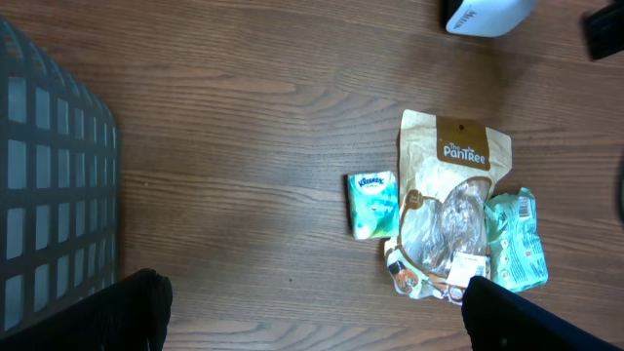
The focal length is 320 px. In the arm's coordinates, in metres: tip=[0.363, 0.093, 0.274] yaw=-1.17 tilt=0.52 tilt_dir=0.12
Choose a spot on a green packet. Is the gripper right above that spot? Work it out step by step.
Green packet: at (515, 239)
Going straight down, the gripper lands at: (275, 215)
Error right in the image ≈ 0.298 m
Error up in the image ≈ -0.028 m
Image right, in the arm's axes = (cos(yaw), sin(yaw)) = (cos(-1.17), sin(-1.17)) = (0.390, -0.921)
Image up, in the arm's axes = (-sin(yaw), cos(yaw)) = (0.921, 0.390)
Move = error right × image right + error up × image up = 0.298 × (0.390, -0.921) + (-0.028) × (0.921, 0.390) = (0.090, -0.285) m
New position = tip + move = (0.363, 0.093) + (0.090, -0.285) = (0.453, -0.192) m
Distance to move = √(0.090² + (-0.285)²) = 0.299 m
Lined up (within 0.02 m)? 0.299 ≥ 0.02, so no
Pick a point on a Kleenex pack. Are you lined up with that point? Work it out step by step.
Kleenex pack: at (371, 203)
Going straight down, the gripper lands at: (275, 215)
Error right in the image ≈ 0.107 m
Error up in the image ≈ 0.017 m
Image right, in the arm's axes = (cos(yaw), sin(yaw)) = (cos(-1.17), sin(-1.17)) = (0.390, -0.921)
Image up, in the arm's axes = (-sin(yaw), cos(yaw)) = (0.921, 0.390)
Move = error right × image right + error up × image up = 0.107 × (0.390, -0.921) + 0.017 × (0.921, 0.390) = (0.057, -0.092) m
New position = tip + move = (0.363, 0.093) + (0.057, -0.092) = (0.420, 0.001) m
Distance to move = √(0.057² + (-0.092)²) = 0.108 m
Lined up (within 0.02 m)? 0.108 ≥ 0.02, so no
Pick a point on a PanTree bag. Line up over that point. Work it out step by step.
PanTree bag: at (458, 167)
Going straight down, the gripper lands at: (275, 215)
Error right in the image ≈ 0.214 m
Error up in the image ≈ 0.060 m
Image right, in the arm's axes = (cos(yaw), sin(yaw)) = (cos(-1.17), sin(-1.17)) = (0.390, -0.921)
Image up, in the arm's axes = (-sin(yaw), cos(yaw)) = (0.921, 0.390)
Move = error right × image right + error up × image up = 0.214 × (0.390, -0.921) + 0.060 × (0.921, 0.390) = (0.139, -0.174) m
New position = tip + move = (0.363, 0.093) + (0.139, -0.174) = (0.502, -0.081) m
Distance to move = √(0.139² + (-0.174)²) = 0.223 m
Already lined up (within 0.02 m)? 0.223 ≥ 0.02, so no
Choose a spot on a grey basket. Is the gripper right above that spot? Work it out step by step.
Grey basket: at (49, 195)
Going straight down, the gripper lands at: (275, 215)
Error right in the image ≈ -0.144 m
Error up in the image ≈ 0.025 m
Image right, in the arm's axes = (cos(yaw), sin(yaw)) = (cos(-1.17), sin(-1.17)) = (0.390, -0.921)
Image up, in the arm's axes = (-sin(yaw), cos(yaw)) = (0.921, 0.390)
Move = error right × image right + error up × image up = -0.144 × (0.390, -0.921) + 0.025 × (0.921, 0.390) = (-0.033, 0.142) m
New position = tip + move = (0.363, 0.093) + (-0.033, 0.142) = (0.330, 0.235) m
Distance to move = √((-0.033)² + 0.142²) = 0.146 m
Lined up (within 0.02 m)? 0.146 ≥ 0.02, so no
